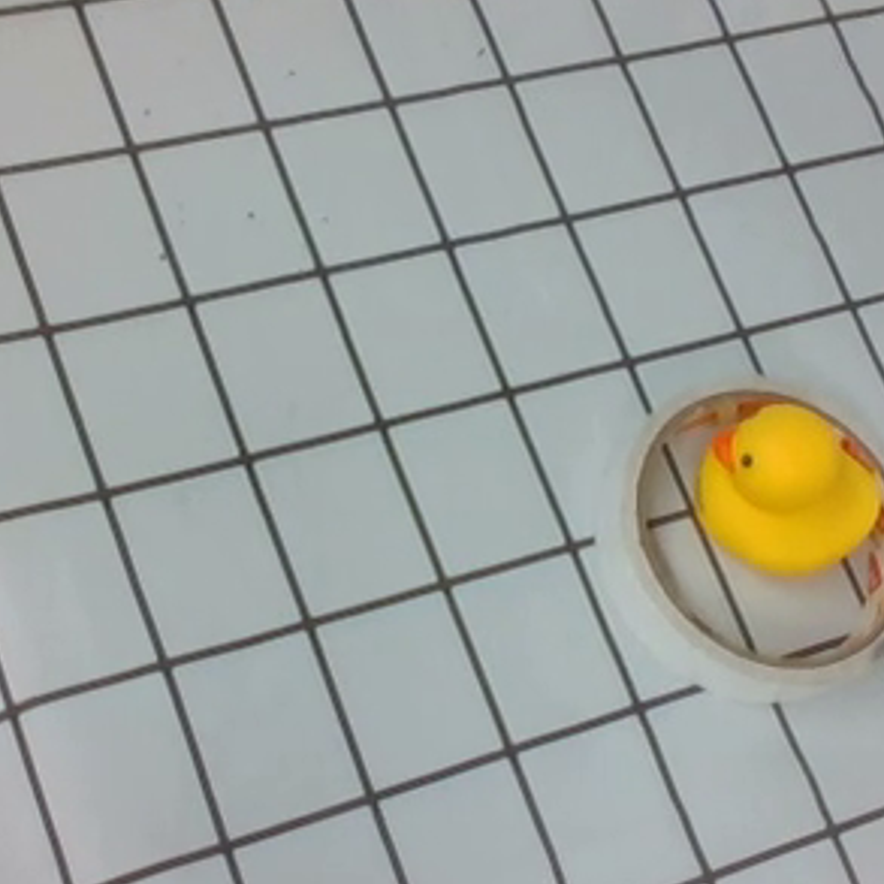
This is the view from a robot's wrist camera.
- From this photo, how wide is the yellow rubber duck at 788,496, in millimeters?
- 48 mm.
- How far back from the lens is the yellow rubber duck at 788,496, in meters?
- 0.479 m.
